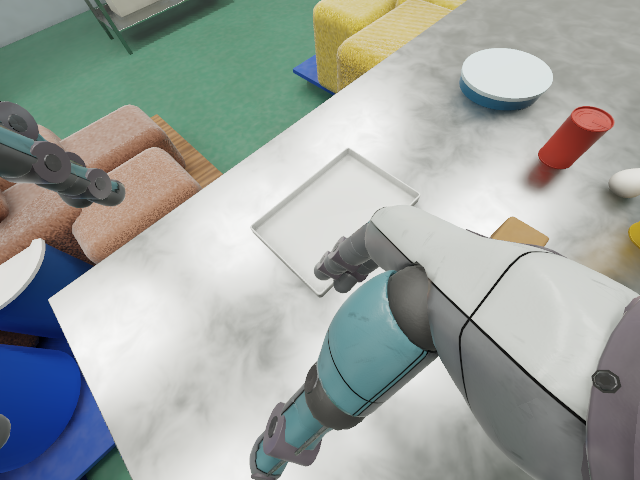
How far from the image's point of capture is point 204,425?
1.192ft

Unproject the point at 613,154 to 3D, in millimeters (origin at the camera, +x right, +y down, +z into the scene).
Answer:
(568, -165, 522)

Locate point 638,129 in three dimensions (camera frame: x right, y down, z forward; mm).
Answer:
(645, -224, 546)

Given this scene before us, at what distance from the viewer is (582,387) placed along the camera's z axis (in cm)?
5.1

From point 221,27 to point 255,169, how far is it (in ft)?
9.435

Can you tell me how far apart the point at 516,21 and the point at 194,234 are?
3.357 feet

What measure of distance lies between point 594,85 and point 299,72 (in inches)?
68.26

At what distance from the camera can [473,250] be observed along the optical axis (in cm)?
8.3

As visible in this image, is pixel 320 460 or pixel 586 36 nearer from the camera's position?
pixel 320 460

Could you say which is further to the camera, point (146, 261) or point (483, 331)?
point (146, 261)

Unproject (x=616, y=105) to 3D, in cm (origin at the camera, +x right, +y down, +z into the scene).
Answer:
(63.9, -29.0, 58.1)

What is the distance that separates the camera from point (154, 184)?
1068mm

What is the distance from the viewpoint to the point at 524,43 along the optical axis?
2.320ft

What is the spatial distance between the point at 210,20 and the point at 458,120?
10.293 ft

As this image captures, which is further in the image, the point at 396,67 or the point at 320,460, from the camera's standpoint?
the point at 396,67

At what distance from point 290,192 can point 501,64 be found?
1.871 feet

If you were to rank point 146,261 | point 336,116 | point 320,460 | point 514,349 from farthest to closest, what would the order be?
point 336,116 > point 146,261 > point 320,460 > point 514,349

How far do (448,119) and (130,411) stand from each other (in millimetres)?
780

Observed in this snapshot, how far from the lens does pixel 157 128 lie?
1.318 m

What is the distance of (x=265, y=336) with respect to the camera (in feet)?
1.349

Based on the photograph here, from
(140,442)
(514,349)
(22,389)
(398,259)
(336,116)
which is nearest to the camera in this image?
(514,349)

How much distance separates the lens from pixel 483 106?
60.4 cm

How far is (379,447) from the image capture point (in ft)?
1.112
